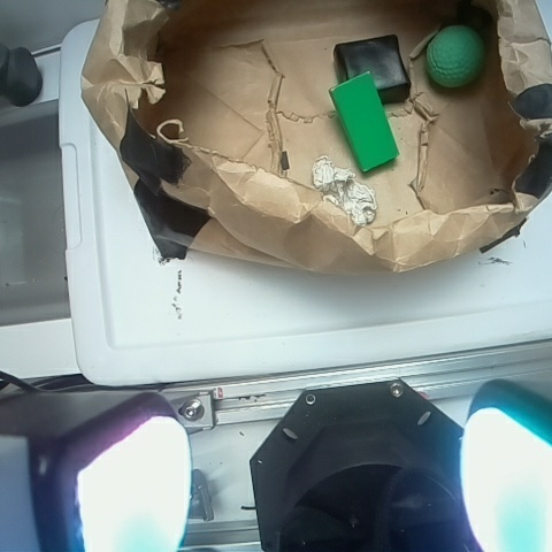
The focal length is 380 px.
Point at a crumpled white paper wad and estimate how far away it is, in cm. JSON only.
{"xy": [346, 190], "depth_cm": 26.4}
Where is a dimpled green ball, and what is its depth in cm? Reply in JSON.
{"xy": [454, 58], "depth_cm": 25.3}
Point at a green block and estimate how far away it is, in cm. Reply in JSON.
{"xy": [363, 121], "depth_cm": 26.1}
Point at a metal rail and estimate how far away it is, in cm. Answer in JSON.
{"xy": [447, 369], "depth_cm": 27.5}
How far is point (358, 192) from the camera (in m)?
0.267
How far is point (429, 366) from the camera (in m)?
0.276
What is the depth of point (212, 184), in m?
0.185
